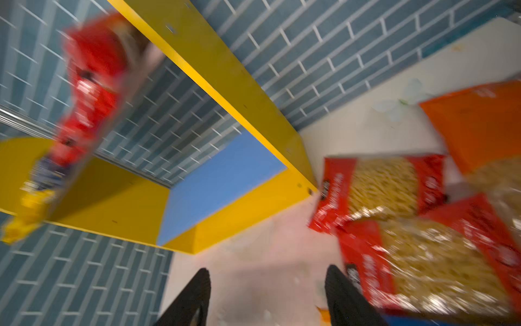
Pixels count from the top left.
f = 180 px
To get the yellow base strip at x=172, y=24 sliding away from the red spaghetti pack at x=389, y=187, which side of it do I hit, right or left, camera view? Right.
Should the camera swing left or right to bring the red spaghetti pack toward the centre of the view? Right.
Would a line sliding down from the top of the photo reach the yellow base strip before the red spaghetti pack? Yes.
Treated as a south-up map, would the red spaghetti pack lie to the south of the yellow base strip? No.
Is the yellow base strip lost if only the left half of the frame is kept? No.
